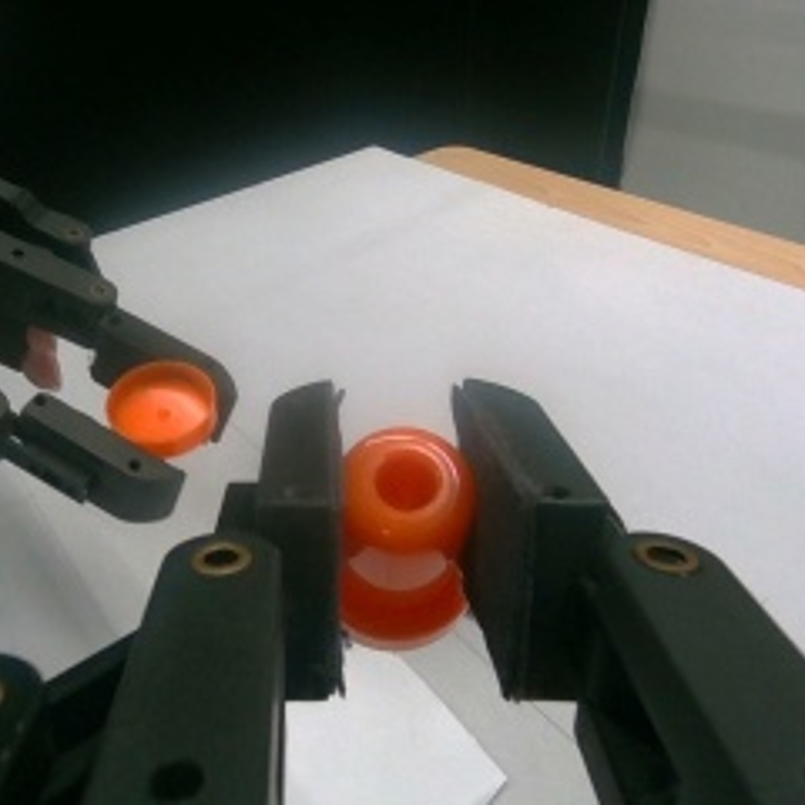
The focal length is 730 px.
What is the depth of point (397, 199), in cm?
54.4
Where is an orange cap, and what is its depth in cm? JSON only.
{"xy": [162, 407], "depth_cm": 18.0}
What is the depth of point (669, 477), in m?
0.292
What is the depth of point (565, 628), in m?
0.069
